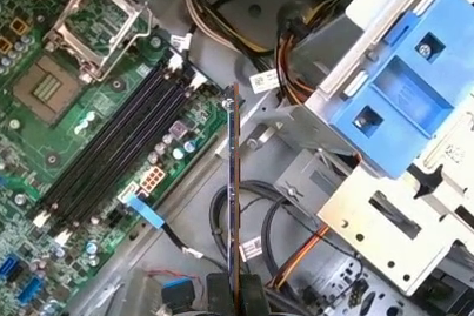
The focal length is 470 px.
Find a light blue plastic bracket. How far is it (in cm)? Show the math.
Pixel: (413, 82)
Edges: (381, 51), (453, 111)
Size in the image = √((453 − 381)² + (111 − 51)²) = 94 px
Physical size ≈ 4.2 cm
Depth = focal length × physical size / size in the image = 470 × 4.2 / 94 = 21.0 cm
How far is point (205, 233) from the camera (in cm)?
37.2
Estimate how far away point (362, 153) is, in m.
0.21
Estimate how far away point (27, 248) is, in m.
0.35
